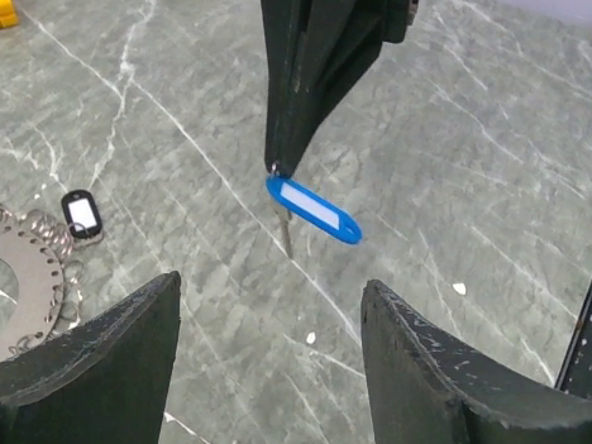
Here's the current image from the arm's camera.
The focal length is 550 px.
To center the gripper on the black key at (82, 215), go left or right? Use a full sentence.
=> The black key at (82, 215) lies to the gripper's left.
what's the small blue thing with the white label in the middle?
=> a key tag
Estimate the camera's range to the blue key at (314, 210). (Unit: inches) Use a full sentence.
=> The blue key at (314, 210) has a depth from the camera of 9 in.
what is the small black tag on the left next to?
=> a round metal piece with wire coils
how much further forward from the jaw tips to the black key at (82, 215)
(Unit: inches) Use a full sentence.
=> Along where the gripper points, the separation between its tips and the black key at (82, 215) is 6 in.
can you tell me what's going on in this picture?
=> a black gripper is over a grey marbled surface, with a blue tag hanging from a black holder and a black tag beside a metal ring with coils on the left.
